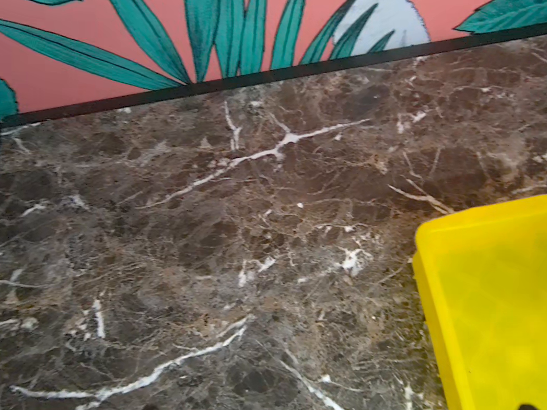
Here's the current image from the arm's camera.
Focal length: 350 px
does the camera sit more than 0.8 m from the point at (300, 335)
no
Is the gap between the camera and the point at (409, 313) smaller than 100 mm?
no
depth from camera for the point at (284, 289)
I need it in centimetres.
37.1 cm
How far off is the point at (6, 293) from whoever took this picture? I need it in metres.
0.428 m
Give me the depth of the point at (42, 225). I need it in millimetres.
455 mm
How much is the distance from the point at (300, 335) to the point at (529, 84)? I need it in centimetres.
41.1 cm
